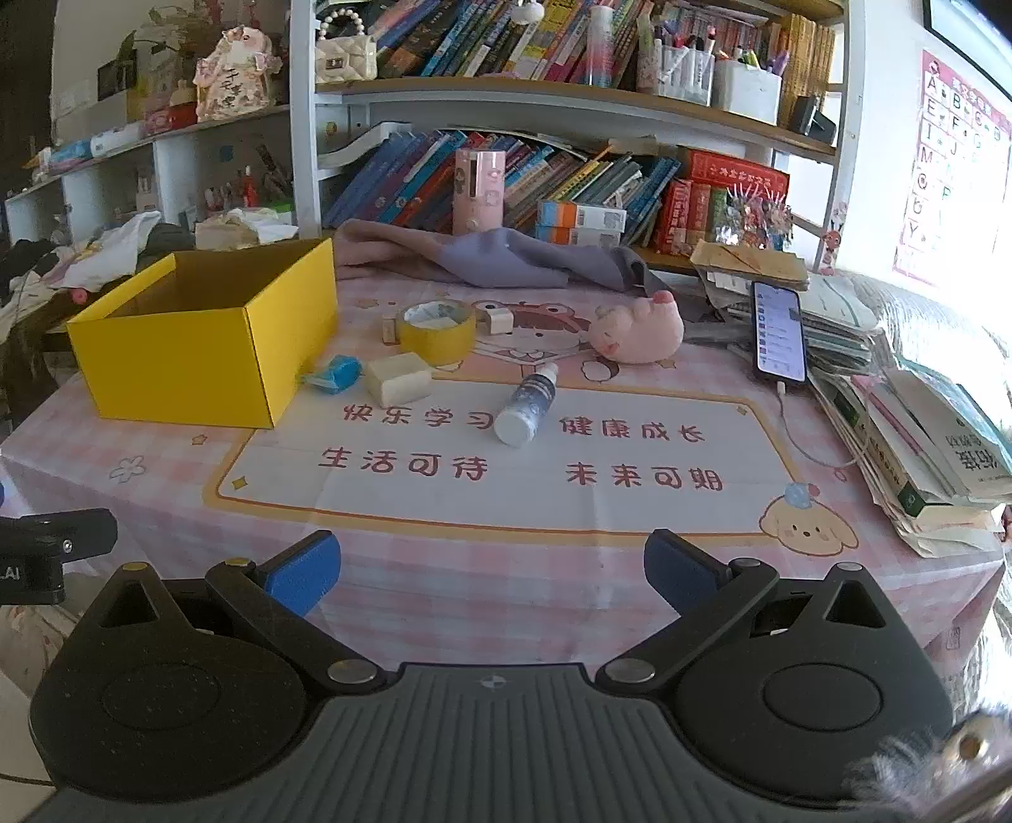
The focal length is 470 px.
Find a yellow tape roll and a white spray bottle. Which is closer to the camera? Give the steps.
Yellow tape roll: pixel (438, 330), depth ≈ 47.2 cm
White spray bottle: pixel (529, 406), depth ≈ 38.4 cm
Depths: 38.4 < 47.2
Answer: white spray bottle
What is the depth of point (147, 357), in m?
0.342
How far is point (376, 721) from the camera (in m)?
0.046
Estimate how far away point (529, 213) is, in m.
0.779
